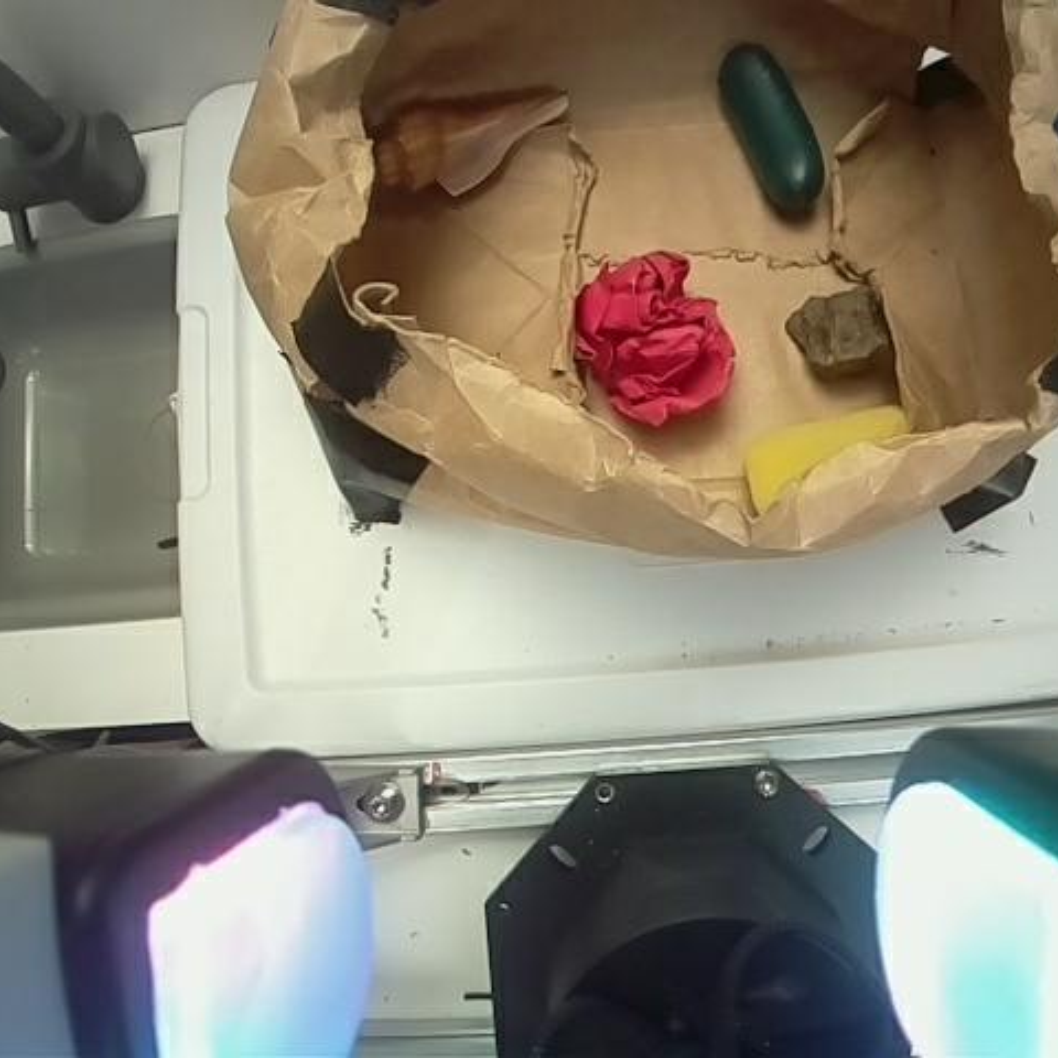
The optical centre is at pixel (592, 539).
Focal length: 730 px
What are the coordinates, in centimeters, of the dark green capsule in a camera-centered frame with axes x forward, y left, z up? [28.6, -7.3, 16.7]
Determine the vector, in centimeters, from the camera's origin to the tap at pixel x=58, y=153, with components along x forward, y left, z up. [28.9, 23.0, 16.7]
